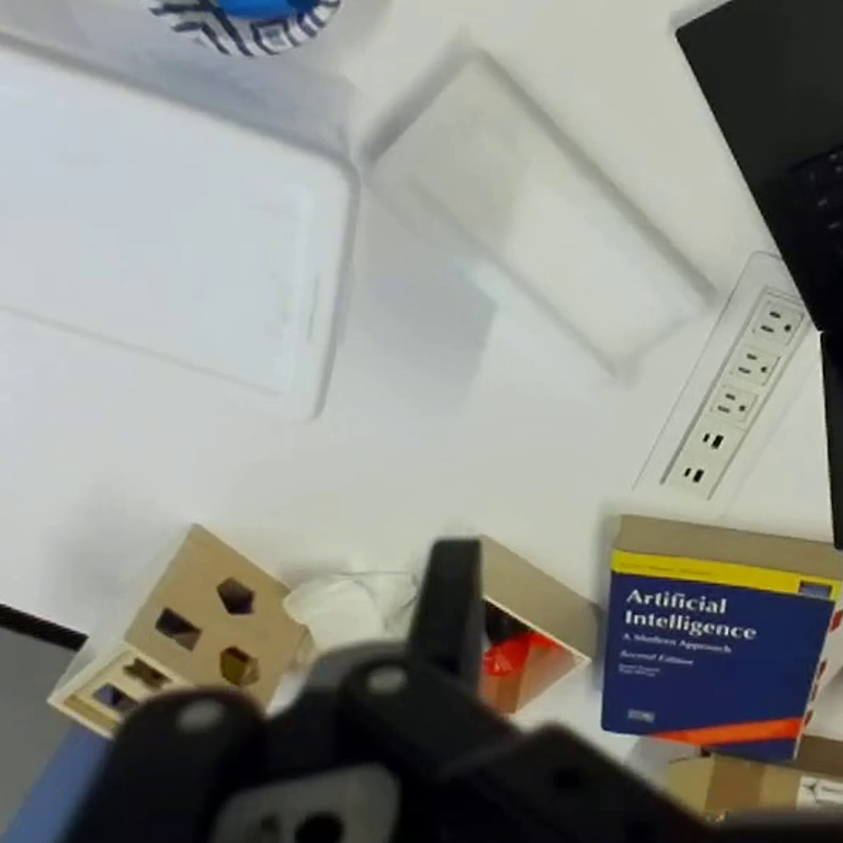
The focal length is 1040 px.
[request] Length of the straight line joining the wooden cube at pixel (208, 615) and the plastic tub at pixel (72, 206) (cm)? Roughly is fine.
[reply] My estimate is 39 cm.
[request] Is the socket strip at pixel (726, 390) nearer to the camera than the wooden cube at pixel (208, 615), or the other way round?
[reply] The nearer one is the socket strip.
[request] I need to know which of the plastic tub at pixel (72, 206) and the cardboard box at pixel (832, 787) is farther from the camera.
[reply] The cardboard box is deeper.
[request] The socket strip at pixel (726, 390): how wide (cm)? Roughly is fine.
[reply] 7 cm or so.
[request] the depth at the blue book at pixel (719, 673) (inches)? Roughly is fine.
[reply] It's roughly 34 in from the lens.
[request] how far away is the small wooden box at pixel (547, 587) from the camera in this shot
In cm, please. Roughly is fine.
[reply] It's roughly 90 cm from the lens.
